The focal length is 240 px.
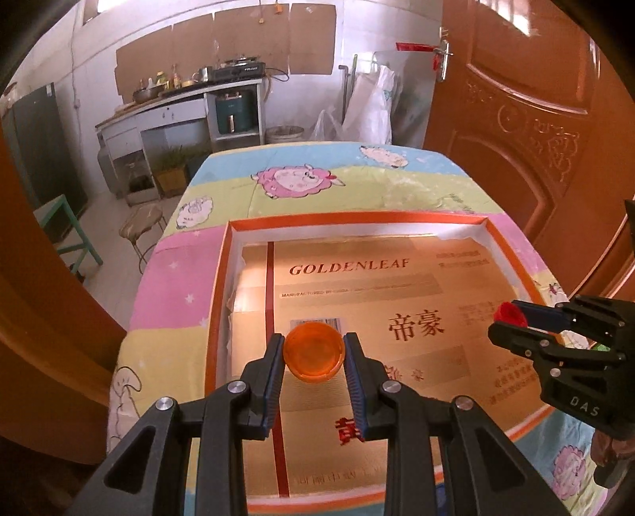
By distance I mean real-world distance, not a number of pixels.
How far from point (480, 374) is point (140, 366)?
0.901 feet

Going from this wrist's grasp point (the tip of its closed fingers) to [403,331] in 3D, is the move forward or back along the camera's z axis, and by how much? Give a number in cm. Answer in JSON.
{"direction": "forward", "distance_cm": 4.6}

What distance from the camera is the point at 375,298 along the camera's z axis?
0.195 meters

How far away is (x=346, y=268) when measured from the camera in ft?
0.719

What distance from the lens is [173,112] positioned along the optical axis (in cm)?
103.9

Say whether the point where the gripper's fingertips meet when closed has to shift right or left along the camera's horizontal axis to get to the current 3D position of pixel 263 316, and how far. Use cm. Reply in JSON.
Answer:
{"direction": "left", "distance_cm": 3.9}

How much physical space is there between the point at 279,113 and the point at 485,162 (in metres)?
1.557

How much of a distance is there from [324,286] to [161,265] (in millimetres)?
172

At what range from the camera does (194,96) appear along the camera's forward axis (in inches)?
40.08

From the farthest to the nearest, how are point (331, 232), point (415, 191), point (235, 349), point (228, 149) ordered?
1. point (228, 149)
2. point (415, 191)
3. point (331, 232)
4. point (235, 349)

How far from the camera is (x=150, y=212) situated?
3.088 feet

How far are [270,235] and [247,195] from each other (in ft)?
0.374

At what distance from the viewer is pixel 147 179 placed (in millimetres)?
1410

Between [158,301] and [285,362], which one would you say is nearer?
[285,362]

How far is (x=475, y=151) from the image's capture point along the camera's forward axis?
59.7 cm

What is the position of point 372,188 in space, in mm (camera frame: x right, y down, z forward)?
(81, -127, 326)

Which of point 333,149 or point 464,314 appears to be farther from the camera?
point 333,149

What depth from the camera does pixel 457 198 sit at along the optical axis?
0.335 m

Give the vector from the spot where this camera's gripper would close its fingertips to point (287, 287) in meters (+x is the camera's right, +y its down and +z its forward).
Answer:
(-0.023, -0.026, 0.071)

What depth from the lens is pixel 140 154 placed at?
4.055 ft

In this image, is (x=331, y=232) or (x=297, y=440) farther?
(x=331, y=232)

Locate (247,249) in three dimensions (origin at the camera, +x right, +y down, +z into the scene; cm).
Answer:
(-6.7, -2.8, 23.4)

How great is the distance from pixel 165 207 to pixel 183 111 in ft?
2.238

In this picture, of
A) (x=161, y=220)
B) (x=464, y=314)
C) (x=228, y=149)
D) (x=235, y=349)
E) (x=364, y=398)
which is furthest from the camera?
(x=228, y=149)

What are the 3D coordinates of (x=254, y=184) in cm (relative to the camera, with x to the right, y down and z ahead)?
(-8.9, -13.5, 33.1)

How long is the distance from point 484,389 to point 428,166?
0.419 metres

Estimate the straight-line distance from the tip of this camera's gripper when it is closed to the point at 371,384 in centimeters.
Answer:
5.8
